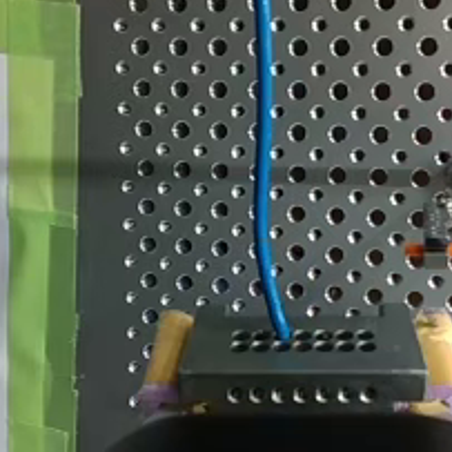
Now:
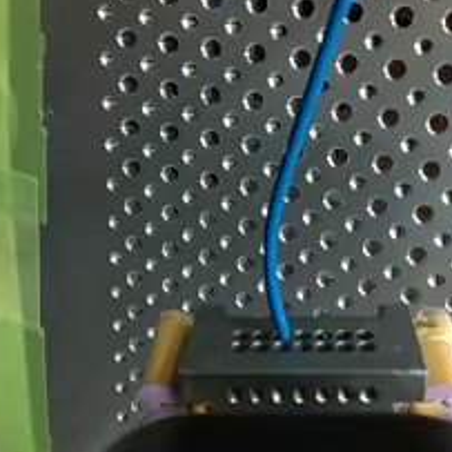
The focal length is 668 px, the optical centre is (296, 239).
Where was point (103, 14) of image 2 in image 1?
[130, 298]
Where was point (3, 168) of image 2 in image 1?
[37, 424]
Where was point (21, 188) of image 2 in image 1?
[52, 441]
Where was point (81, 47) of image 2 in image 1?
[111, 325]
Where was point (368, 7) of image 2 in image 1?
[347, 291]
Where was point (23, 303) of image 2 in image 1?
out of view
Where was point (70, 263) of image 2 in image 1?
out of view
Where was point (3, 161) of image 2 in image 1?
[37, 419]
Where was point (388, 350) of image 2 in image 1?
on the gripper
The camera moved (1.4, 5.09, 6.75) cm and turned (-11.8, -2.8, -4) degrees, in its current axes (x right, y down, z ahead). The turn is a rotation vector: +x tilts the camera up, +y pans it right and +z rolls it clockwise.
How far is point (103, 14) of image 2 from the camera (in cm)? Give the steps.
Match in image 1: (130, 298)
Lens distortion: small
Without the rotation = (130, 298) rotated by (11.8, 2.8, 4) degrees = (165, 150)
Parallax in y = 150 - 14 = 136 px
Pixels from centre = 150 - 239 = -89 px
Depth = (focal length * move down - pixels from centre * move ahead) / parallax = (668 * 5.09 - (-89) * 6.75) / 136 = (3400.12 - (-600.75)) / 136 = 4000.87 / 136 = 29.4 cm
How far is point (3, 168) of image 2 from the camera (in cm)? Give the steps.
Match in image 1: (37, 424)
Lens distortion: small
Without the rotation = (37, 424) rotated by (11.8, 2.8, 4) degrees = (74, 264)
Parallax in y = 264 - 168 = 96 px
Pixels from centre = 264 - 239 = 25 px
Depth = (focal length * move down - pixels from centre * move ahead) / parallax = (668 * 5.09 - 25 * 6.75) / 96 = (3400.12 - 168.75) / 96 = 3231.37 / 96 = 33.7 cm
